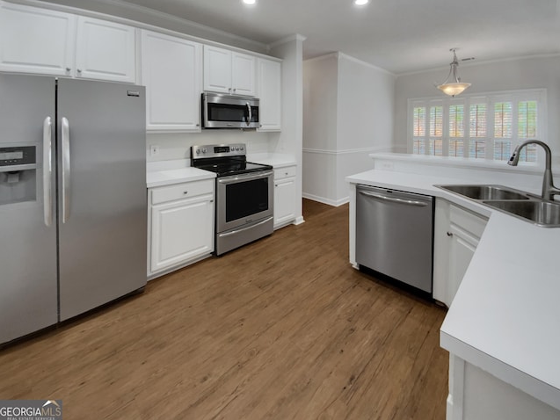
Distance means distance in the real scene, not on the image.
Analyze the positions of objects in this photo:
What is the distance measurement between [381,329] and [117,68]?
3010 mm

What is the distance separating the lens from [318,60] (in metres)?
5.40

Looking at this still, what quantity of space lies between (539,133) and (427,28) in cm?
342

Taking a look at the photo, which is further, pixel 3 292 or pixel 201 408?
pixel 3 292

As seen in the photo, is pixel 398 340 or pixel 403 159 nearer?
pixel 398 340

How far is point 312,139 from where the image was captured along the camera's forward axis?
577cm

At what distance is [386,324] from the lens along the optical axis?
7.13ft

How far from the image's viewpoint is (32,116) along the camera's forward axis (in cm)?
184

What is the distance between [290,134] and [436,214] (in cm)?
252

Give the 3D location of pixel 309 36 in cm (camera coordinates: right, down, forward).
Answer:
(40, -239, 416)

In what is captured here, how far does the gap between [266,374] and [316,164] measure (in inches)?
177

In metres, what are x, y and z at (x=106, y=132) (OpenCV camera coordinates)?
(-1.24, -0.56, 2.17)

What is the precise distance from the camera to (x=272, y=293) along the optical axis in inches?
103

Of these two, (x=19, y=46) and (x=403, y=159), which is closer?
(x=19, y=46)

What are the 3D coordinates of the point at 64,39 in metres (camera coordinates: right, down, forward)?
(-1.67, -1.33, 2.35)

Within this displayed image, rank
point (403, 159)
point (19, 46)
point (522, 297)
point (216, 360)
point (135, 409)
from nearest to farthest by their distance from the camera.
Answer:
point (522, 297) → point (135, 409) → point (216, 360) → point (19, 46) → point (403, 159)

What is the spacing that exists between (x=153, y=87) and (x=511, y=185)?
3187 mm

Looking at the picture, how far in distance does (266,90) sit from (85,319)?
10.7 ft

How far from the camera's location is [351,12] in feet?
11.1

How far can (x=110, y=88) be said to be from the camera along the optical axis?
216 cm

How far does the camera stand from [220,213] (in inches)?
128

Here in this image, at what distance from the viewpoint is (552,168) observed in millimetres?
2065

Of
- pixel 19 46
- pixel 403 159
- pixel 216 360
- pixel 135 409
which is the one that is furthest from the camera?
pixel 403 159
